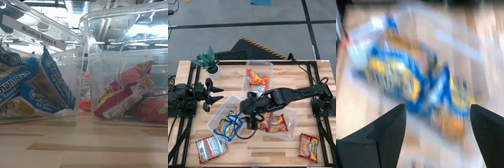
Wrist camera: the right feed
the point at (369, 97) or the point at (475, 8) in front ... point at (369, 97)
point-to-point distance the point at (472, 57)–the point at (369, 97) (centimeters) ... 26
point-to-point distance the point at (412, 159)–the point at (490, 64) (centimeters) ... 27
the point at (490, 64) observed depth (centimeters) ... 36
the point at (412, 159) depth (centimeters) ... 29
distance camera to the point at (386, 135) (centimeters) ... 7
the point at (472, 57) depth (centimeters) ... 37
